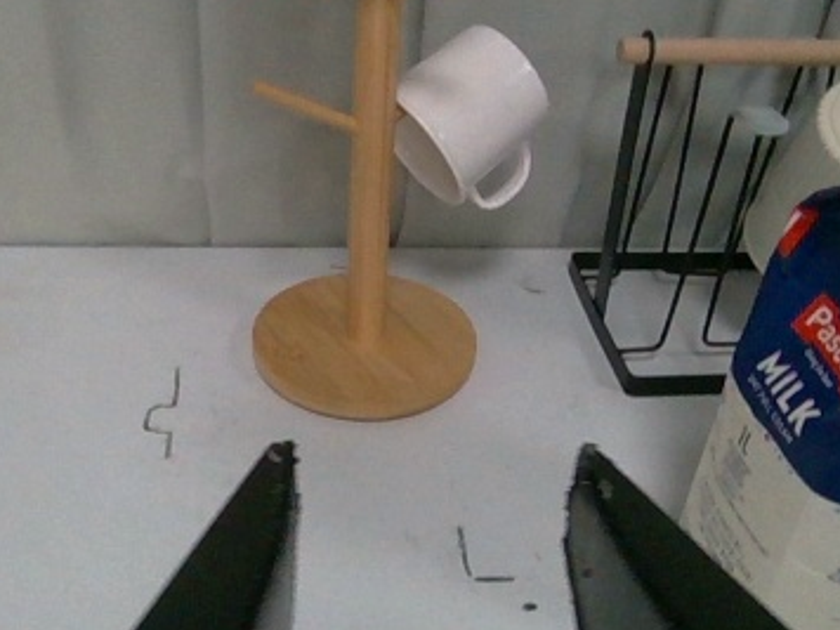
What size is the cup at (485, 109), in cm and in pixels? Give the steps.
Physical span ~ 8.5 cm
Edge pixels: (417, 178), (530, 65)
Span in the image = sqrt((530 - 417)**2 + (178 - 65)**2) = 160 px
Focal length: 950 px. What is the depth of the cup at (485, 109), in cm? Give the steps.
Depth = focal length * physical span / span in the image = 950 * 8.5 / 160 = 50.5 cm
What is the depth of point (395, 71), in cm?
44.9
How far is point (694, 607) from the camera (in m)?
0.074
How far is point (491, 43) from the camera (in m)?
0.477
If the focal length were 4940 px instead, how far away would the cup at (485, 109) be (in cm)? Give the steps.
Depth = focal length * physical span / span in the image = 4940 * 8.5 / 160 = 262.4 cm
